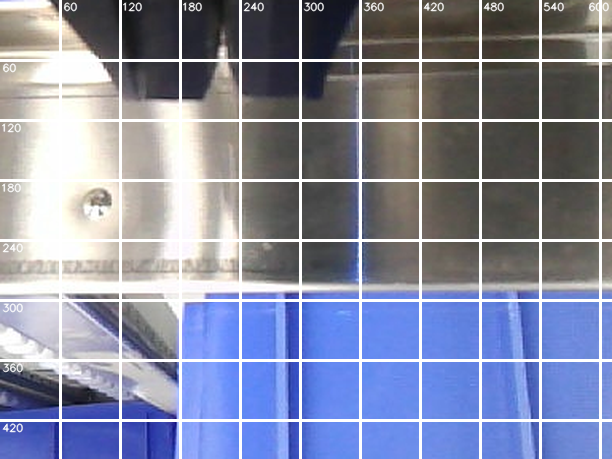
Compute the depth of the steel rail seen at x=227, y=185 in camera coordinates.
9.5 inches.
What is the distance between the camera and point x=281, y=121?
9.5 inches.
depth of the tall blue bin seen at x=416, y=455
9.5 inches.
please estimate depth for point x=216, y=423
9.8 inches.
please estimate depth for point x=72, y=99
9.7 inches.
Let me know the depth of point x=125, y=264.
8.9 inches.
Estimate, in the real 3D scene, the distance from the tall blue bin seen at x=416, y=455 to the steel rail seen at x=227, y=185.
3.9 inches.
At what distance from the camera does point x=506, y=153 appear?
9.6 inches.
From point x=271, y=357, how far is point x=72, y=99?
4.1 inches.
